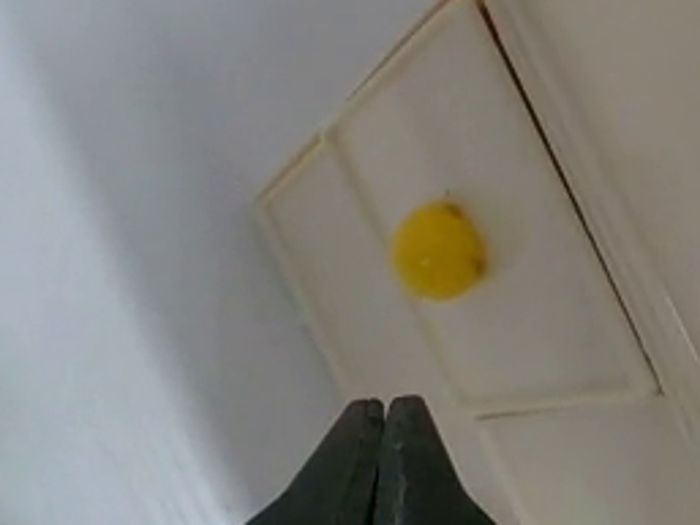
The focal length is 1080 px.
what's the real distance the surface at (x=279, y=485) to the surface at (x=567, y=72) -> The estimated distance from the surface at (x=567, y=72) to the surface at (x=279, y=485) is 183 millimeters.
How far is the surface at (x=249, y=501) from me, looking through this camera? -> The distance between the lens and the surface at (x=249, y=501) is 310 millimeters.
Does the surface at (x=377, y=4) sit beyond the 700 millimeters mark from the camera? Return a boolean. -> false
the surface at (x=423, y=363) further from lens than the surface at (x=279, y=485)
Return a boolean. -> false
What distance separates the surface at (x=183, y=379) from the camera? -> Relative to the camera, the surface at (x=183, y=379) sits at a depth of 311 millimeters.
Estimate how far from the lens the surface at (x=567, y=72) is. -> From the lens, the surface at (x=567, y=72) is about 167 millimeters away.
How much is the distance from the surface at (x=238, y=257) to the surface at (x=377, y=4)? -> A string stretched from the surface at (x=238, y=257) to the surface at (x=377, y=4) would measure 98 millimeters.
